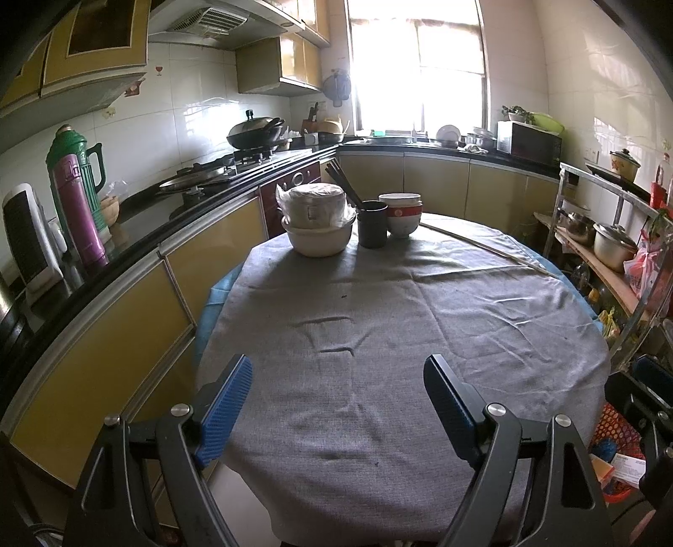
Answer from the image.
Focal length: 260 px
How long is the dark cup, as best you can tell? 12.5 cm
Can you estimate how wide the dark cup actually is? 7.1 cm
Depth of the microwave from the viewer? 121.0 cm
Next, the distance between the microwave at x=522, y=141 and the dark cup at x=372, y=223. 158.4 cm
